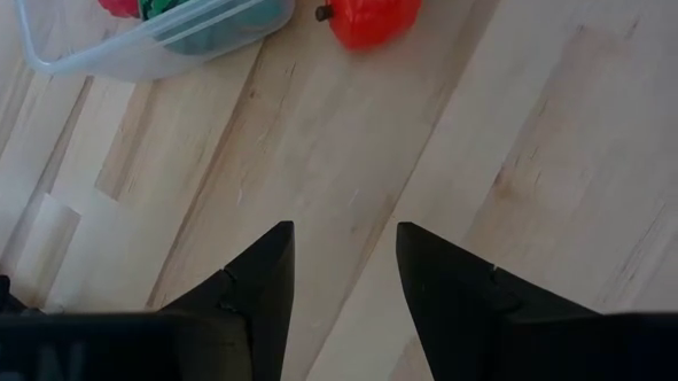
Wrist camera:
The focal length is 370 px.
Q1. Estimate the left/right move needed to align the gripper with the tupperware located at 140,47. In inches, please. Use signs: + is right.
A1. -4.6

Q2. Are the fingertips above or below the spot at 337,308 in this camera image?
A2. Above.

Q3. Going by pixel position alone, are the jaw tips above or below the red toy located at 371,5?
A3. Below.

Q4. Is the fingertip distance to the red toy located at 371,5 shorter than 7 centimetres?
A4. No.

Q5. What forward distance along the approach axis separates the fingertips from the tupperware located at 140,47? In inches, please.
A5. 5.6

